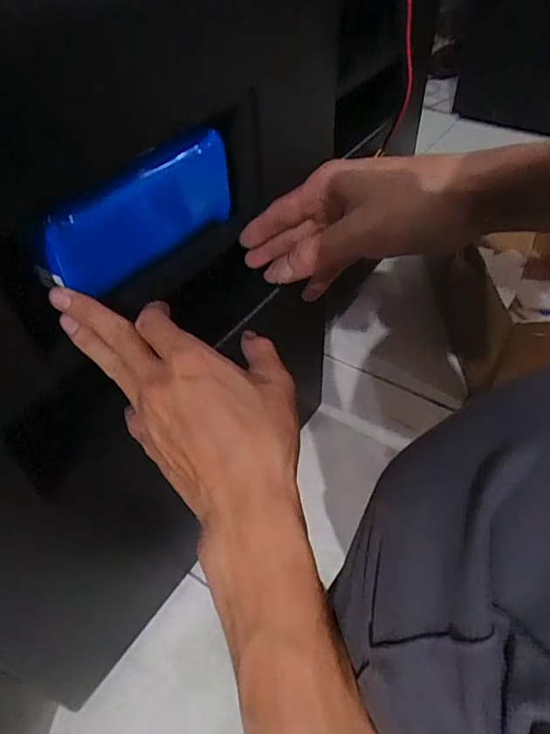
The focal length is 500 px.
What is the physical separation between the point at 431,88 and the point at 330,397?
4.277 ft

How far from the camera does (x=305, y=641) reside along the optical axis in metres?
0.20

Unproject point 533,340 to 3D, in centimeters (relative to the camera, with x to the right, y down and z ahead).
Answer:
(32.2, -3.3, 62.3)

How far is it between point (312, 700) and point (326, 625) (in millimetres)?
27

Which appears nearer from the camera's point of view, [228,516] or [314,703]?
[314,703]

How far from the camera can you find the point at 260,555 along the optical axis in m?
0.22

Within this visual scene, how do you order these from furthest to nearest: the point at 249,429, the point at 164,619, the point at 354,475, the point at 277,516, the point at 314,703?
1. the point at 354,475
2. the point at 164,619
3. the point at 249,429
4. the point at 277,516
5. the point at 314,703

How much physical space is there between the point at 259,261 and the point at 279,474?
0.18m

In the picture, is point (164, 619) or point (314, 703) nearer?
point (314, 703)

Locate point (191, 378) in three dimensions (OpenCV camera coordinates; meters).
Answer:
(-0.042, 0.006, 0.254)

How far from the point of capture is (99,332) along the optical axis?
0.961 ft

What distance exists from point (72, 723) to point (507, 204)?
0.59 m

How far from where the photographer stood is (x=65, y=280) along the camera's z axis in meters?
0.29

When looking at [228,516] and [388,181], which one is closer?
[228,516]

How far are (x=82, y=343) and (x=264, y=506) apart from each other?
0.15 metres

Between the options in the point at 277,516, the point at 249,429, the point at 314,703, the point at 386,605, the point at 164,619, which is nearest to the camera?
the point at 386,605

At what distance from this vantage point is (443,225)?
0.896 ft

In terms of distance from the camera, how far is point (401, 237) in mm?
274

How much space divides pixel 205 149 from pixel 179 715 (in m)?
0.53

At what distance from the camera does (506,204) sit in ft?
0.90

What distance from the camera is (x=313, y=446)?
2.340 feet

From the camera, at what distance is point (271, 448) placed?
24.3 cm

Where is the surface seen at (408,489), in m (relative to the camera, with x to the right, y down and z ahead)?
(0.045, 0.042, 0.170)
